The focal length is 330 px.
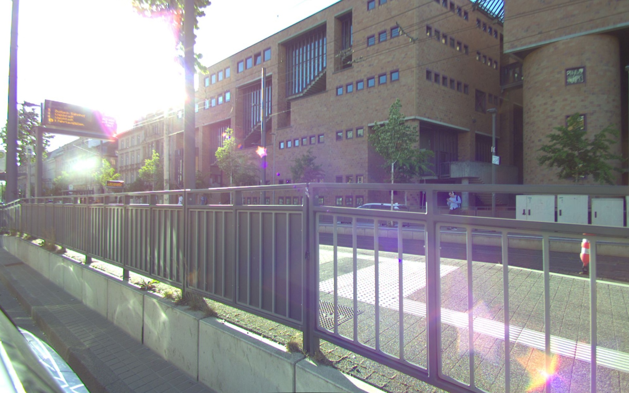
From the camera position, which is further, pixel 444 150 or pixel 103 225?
pixel 444 150

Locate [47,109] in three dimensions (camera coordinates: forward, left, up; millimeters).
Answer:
(8082, 6488, 2072)

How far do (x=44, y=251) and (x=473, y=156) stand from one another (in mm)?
34598

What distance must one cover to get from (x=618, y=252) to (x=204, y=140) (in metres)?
49.4

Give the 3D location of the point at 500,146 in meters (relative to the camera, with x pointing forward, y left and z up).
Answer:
(37.97, -22.22, 5.50)

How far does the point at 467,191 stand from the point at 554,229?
64.0ft

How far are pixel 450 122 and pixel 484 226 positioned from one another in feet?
66.2

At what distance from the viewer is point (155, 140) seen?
58.3m

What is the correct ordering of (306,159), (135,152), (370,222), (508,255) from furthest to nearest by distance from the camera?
(135,152) > (306,159) > (370,222) > (508,255)

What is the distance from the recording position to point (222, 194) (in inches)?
1827

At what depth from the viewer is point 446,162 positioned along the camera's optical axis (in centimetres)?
3210

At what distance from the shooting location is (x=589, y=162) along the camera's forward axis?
18.5 metres

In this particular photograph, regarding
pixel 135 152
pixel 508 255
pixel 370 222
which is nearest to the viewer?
pixel 508 255

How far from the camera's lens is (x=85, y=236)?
482 centimetres

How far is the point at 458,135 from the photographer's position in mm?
33358

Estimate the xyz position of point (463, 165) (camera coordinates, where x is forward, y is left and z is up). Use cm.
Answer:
(2936, -1377, 263)

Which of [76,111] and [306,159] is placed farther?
[306,159]

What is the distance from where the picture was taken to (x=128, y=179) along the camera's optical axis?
2725 inches

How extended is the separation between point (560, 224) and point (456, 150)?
23622 mm

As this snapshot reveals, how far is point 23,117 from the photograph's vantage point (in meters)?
14.6

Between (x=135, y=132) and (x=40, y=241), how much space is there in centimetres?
6786

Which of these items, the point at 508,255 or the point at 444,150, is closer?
the point at 508,255

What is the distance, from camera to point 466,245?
10.3 m
